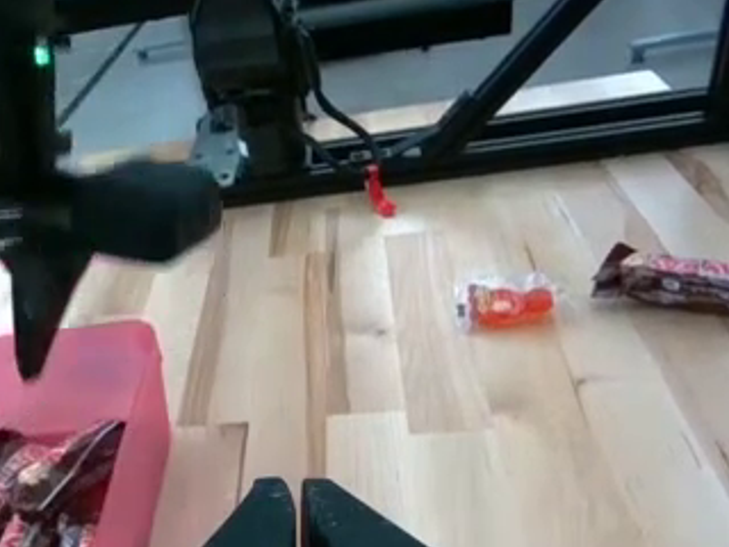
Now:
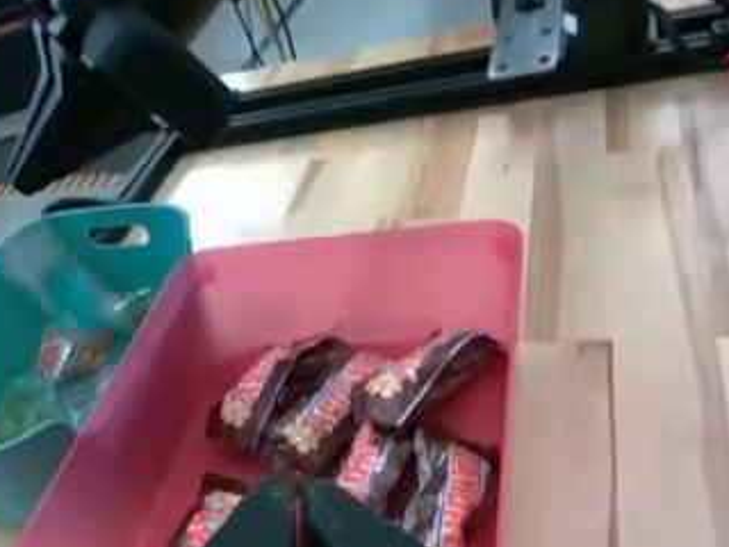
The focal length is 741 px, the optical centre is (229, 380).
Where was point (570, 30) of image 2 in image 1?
[244, 153]
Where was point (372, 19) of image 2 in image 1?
[145, 122]
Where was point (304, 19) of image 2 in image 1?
[77, 122]
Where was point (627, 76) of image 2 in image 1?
[293, 192]
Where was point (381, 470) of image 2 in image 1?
out of view
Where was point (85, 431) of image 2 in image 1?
out of view
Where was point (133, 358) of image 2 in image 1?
out of view
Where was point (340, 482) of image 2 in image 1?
out of view
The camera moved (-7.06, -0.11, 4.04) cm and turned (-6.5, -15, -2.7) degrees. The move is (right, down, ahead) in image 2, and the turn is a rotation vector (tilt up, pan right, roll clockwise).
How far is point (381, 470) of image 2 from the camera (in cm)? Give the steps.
In image 1: out of view, so can't triangulate
Depth by eye ≈ 31.8 cm
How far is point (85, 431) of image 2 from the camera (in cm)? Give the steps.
In image 1: out of view, so can't triangulate
Depth by eye ≈ 33.8 cm
